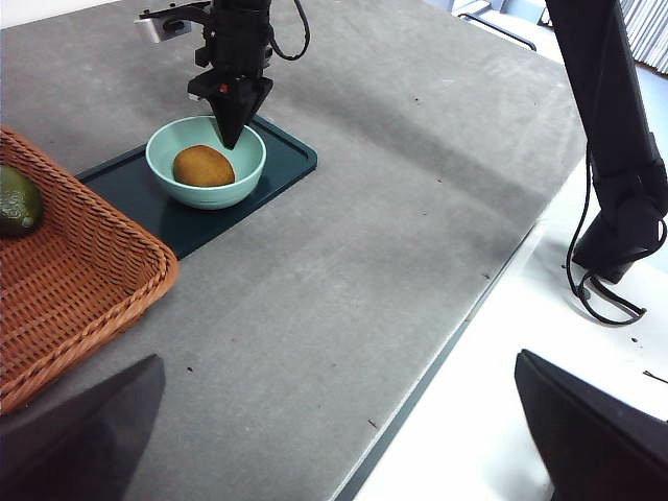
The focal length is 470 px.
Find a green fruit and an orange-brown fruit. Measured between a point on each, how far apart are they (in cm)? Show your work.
Green fruit: pixel (19, 201), depth ≈ 42.0 cm
Orange-brown fruit: pixel (204, 165), depth ≈ 49.9 cm
Gap in the image plane ≈ 14.8 cm
Depth gap = 49.9 − 42.0 = 7.9 cm
Straight-line distance = √(gap in the image plane² + depth gap²) = √(14.8² + 7.9²) = 16.8 cm
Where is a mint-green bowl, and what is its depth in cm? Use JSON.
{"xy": [209, 197], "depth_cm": 48.6}
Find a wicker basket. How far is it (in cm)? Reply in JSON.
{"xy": [63, 283], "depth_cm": 42.0}
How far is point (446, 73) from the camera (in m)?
0.826
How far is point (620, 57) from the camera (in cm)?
40.9
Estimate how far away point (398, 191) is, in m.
0.594
